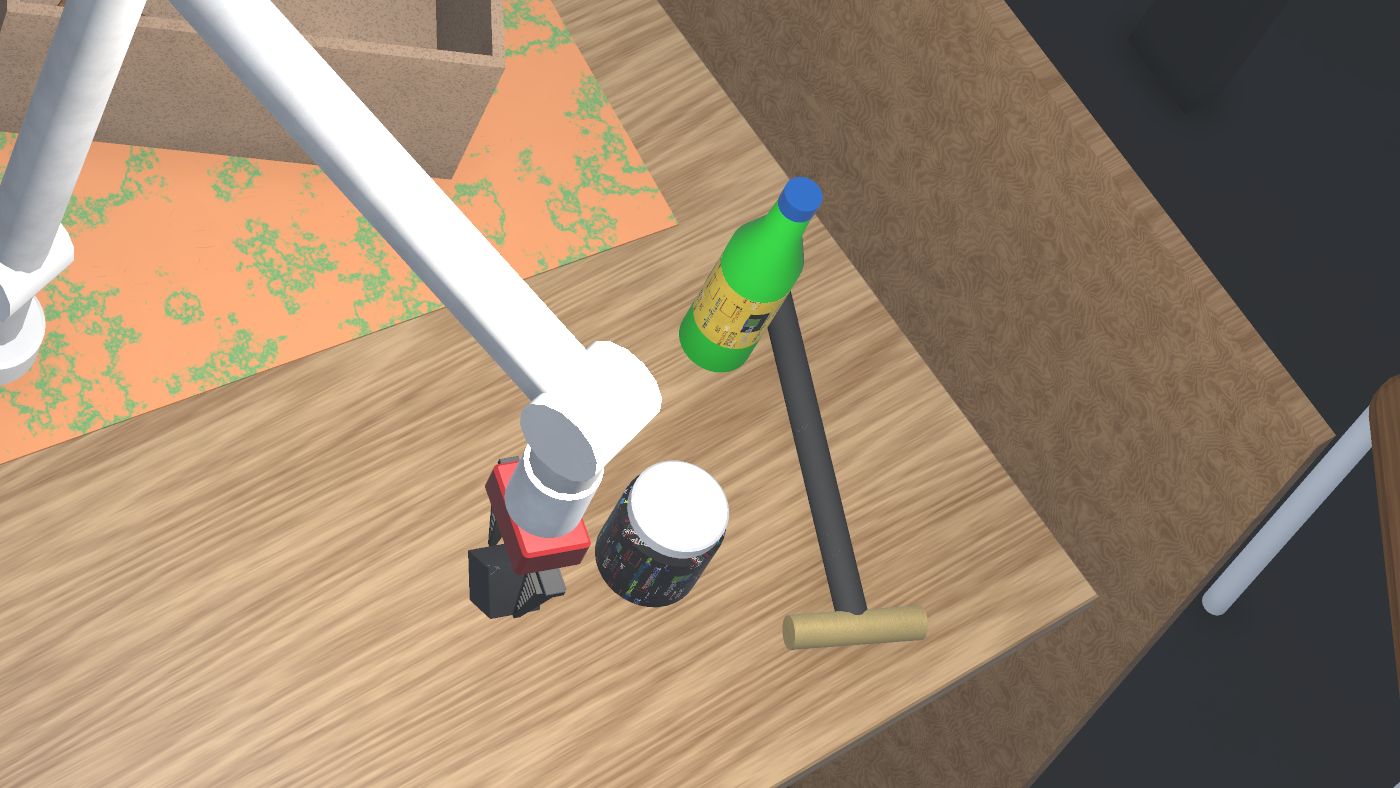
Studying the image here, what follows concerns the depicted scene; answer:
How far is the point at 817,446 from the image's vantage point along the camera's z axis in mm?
3755

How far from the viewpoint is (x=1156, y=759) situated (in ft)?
15.817

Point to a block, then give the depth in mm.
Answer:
[493,581], 3324 mm

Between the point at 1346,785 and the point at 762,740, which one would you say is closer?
the point at 762,740

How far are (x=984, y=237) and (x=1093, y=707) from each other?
0.456 metres

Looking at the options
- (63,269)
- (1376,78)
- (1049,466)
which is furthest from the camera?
(1376,78)

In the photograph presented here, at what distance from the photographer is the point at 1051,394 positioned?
13.235ft

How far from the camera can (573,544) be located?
10.649 feet

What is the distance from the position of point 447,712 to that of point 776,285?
41.4 cm

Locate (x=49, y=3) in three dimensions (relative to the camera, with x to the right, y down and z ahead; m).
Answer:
(-0.509, -0.306, 3.766)

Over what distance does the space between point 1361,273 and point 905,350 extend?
1439 mm

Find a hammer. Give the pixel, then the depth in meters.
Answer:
[828, 516], 3.730 meters

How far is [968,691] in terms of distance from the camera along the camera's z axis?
4.344 metres

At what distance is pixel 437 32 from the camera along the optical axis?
385.5 centimetres

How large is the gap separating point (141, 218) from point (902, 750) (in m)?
1.099

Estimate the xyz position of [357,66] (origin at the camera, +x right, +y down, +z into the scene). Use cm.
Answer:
(-25.9, -24.8, 364.5)

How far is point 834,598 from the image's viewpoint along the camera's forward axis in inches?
145.97

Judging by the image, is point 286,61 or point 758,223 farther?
point 758,223

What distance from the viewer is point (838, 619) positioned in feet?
12.095
